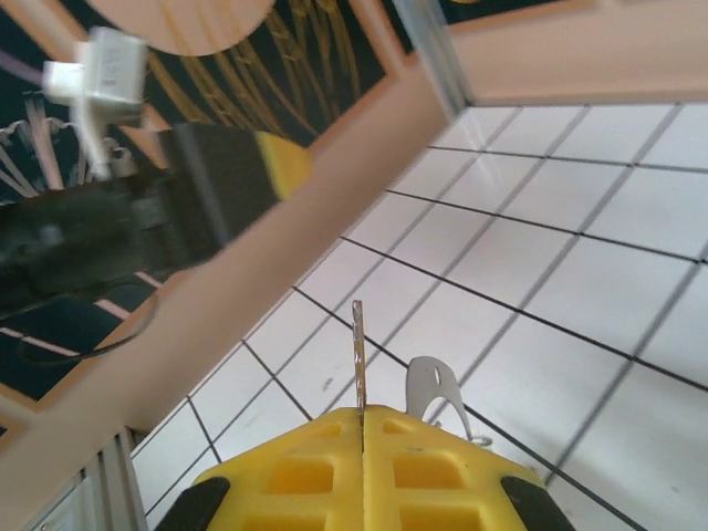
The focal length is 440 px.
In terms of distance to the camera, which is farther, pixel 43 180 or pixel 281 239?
pixel 281 239

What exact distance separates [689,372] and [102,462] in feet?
2.131

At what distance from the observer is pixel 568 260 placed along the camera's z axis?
1.324 ft

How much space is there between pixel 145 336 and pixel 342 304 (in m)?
0.273

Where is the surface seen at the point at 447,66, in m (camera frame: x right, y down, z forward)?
(0.152, -0.329, 0.704)

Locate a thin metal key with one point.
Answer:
(357,355)

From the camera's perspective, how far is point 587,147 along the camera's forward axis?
490mm

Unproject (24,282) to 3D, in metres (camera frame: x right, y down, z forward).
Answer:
(-0.167, 0.006, 0.220)

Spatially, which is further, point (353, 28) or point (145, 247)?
point (353, 28)

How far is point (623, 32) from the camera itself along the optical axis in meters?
0.496

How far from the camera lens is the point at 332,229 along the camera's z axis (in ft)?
2.236

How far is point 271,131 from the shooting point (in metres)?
0.601

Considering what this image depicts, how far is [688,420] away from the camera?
0.275 m

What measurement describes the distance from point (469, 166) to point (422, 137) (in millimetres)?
176

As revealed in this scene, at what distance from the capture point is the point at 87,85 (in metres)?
0.221

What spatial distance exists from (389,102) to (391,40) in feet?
0.292

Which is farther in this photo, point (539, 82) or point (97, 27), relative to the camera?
point (539, 82)

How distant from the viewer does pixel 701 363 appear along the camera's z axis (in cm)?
29.2
